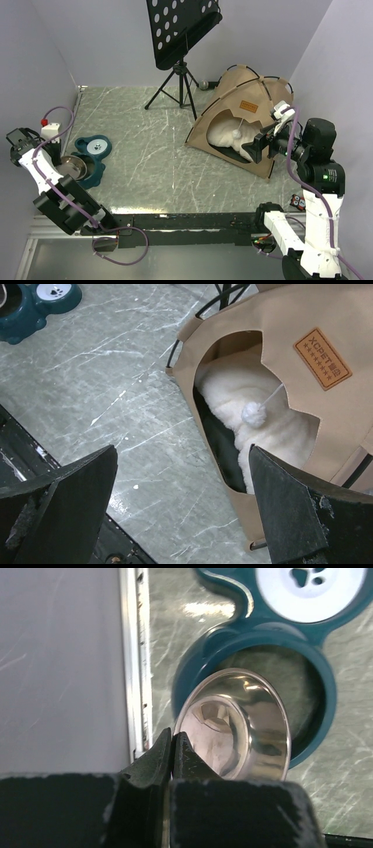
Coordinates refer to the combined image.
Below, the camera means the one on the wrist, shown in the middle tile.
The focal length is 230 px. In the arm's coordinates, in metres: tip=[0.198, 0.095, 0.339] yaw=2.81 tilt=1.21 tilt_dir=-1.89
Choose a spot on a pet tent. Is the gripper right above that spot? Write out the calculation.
Pet tent: at (280, 314)
Spot straight below the gripper: (197, 485)
Gap right in the image ≈ 0.105 m
Gap up in the image ≈ 0.172 m
Image right, in the arm's axes = (cos(yaw), sin(yaw)) = (cos(2.81), sin(2.81)) = (-0.946, 0.326)
Image up, in the arm's axes = (-sin(yaw), cos(yaw)) = (-0.326, -0.946)
Move = gap right × image right + gap up × image up = 0.105 × (-0.946, 0.326) + 0.172 × (-0.326, -0.946) = (-0.155, -0.128) m
Target = tip + move = (0.198, 0.095) + (-0.155, -0.128) = (0.043, -0.033) m
Length of the move = √((-0.155)² + (-0.128)²) = 0.201 m
Lined up (within 0.02 m)? 0.201 ≥ 0.02, so no
